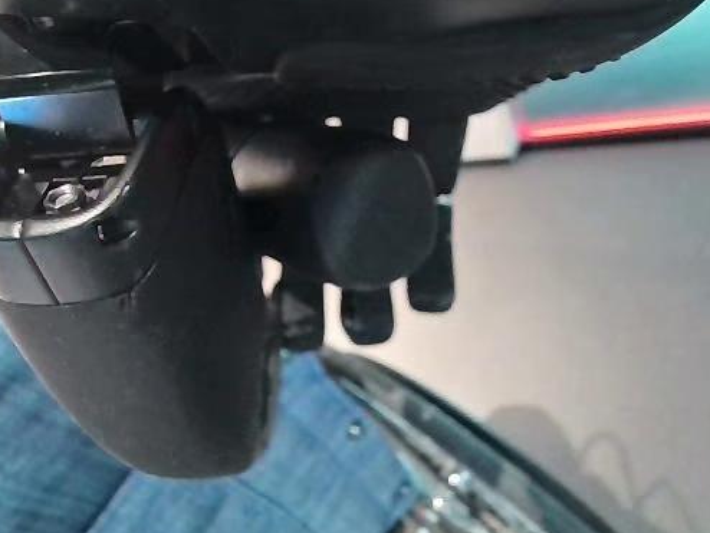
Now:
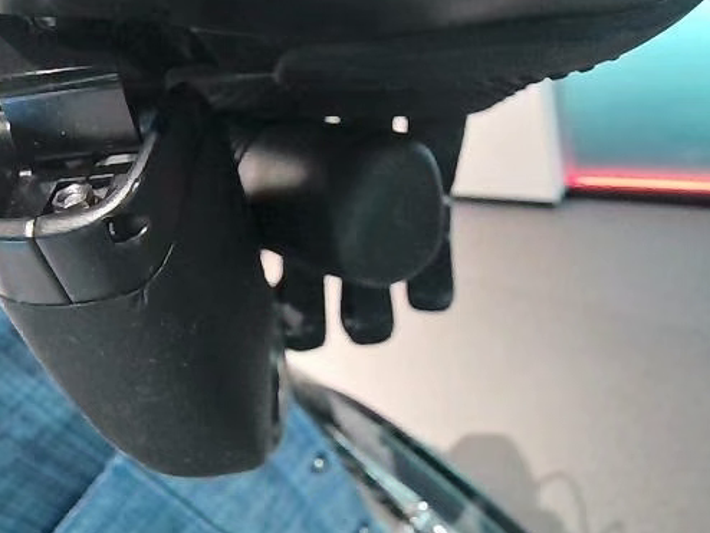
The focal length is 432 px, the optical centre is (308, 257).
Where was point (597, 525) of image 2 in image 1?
[641, 480]
